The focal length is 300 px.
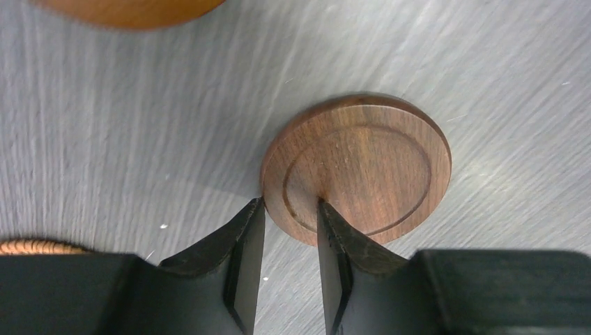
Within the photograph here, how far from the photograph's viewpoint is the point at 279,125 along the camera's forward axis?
130mm

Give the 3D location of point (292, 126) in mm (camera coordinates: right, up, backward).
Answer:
(-1, 18, -127)

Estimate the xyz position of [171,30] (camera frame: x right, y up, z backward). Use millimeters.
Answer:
(-44, 49, -106)

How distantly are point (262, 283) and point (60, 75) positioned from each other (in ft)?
0.508

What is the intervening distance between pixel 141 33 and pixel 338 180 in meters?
0.099

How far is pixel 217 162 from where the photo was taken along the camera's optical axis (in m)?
0.140

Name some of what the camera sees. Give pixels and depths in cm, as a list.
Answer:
- dark wooden coaster (362, 165): 13.7 cm
- tabletop (139, 105): 12.3 cm

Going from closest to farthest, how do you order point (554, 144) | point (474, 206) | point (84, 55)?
1. point (84, 55)
2. point (554, 144)
3. point (474, 206)

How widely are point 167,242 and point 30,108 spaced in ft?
0.298

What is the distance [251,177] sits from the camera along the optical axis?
5.74 inches

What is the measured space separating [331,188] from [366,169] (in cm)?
1.9

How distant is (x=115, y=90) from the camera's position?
119 millimetres

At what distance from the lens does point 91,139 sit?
0.431 ft

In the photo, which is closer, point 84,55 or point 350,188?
point 84,55

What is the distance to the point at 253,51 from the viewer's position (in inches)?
4.38

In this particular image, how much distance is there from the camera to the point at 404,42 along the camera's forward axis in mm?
110

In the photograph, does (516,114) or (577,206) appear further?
(577,206)

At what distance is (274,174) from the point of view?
5.48 inches
